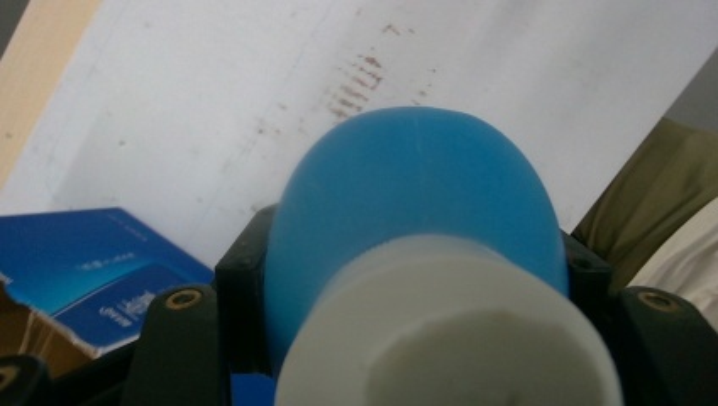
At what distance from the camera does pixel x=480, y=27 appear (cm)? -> Pixel x=480, y=27 appears at a camera distance of 32.6 centimetres.
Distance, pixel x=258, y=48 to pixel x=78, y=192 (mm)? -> Straight-line distance, pixel x=258, y=48 to pixel x=78, y=192: 246 millimetres.
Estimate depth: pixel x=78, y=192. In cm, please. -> In camera coordinates, pixel x=78, y=192 has a depth of 38.7 centimetres.
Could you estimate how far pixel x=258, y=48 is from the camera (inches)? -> Looking through the camera, pixel x=258, y=48 is about 13.8 inches away.
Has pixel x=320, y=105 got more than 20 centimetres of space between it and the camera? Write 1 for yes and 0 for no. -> 1
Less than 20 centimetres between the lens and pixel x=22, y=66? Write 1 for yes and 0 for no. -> 0
